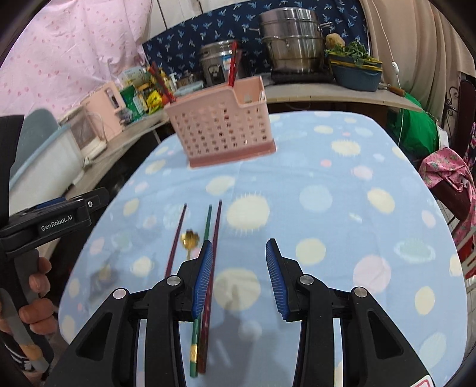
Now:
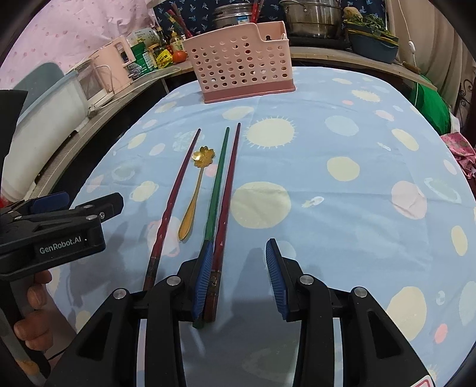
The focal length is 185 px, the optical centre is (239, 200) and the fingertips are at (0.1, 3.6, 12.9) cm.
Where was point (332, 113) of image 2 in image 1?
[308, 182]
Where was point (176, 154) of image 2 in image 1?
[167, 232]
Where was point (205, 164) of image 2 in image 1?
[192, 247]
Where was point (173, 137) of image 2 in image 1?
[163, 210]
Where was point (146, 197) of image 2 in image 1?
[144, 274]
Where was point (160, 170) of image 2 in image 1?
[154, 247]
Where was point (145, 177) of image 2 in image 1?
[142, 252]
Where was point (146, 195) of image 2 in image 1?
[145, 271]
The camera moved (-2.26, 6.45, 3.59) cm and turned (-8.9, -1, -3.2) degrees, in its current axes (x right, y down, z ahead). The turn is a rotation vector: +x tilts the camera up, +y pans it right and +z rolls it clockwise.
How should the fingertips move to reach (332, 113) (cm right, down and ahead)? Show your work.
In image 1: (308, 182)
Lens distortion: too large to triangulate
Depth: about 22.2 cm
Right of the camera: about 13.5 cm
Down from the camera: about -12.6 cm
From the fingertips = (right, down, depth) - fingertips = (13.5, -12.6, 22.2) - (0.1, 3.6, 12.9) = (13.4, -16.2, 9.3) cm
Between the fingers? no
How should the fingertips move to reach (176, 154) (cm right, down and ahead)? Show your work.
In image 1: (167, 232)
Lens distortion: too large to triangulate
Depth: about 24.1 cm
Right of the camera: about -8.7 cm
Down from the camera: about -6.3 cm
From the fingertips = (right, down, depth) - fingertips = (-8.7, -6.3, 24.1) - (0.1, 3.6, 12.9) = (-8.8, -9.9, 11.2) cm
Between the fingers? no
